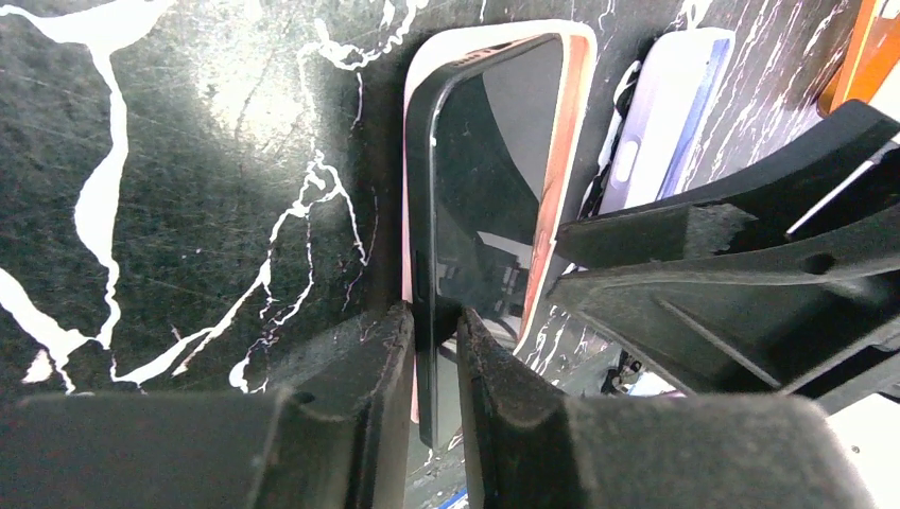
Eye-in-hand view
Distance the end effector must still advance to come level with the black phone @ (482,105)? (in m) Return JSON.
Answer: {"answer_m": 0.021}
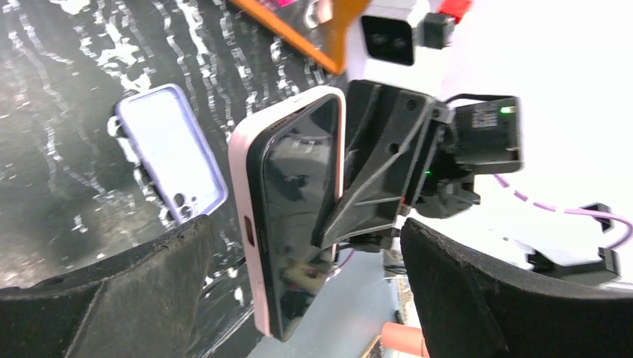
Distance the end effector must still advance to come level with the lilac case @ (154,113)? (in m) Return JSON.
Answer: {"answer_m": 0.191}
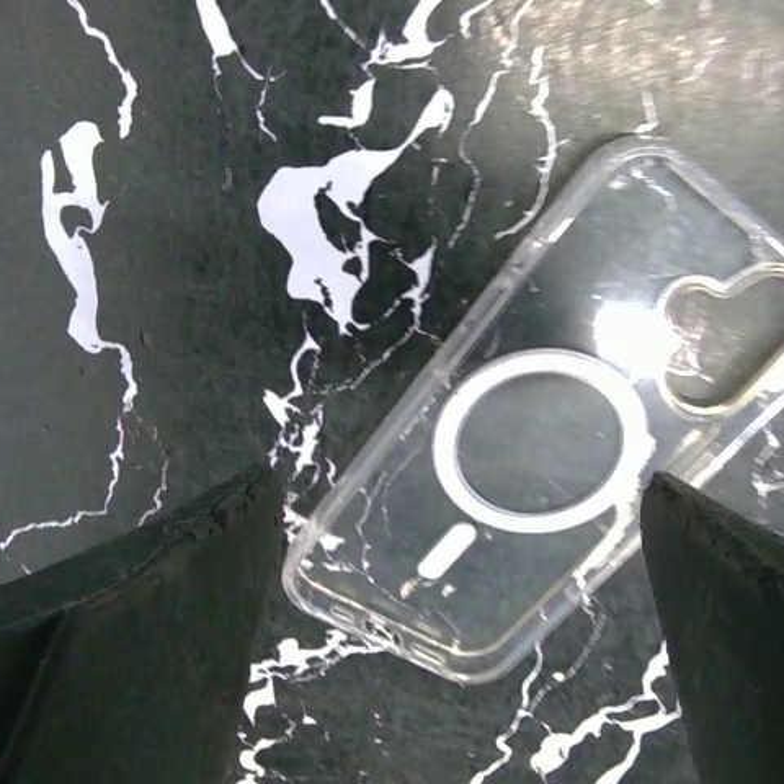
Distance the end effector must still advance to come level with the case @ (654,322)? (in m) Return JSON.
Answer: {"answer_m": 0.043}
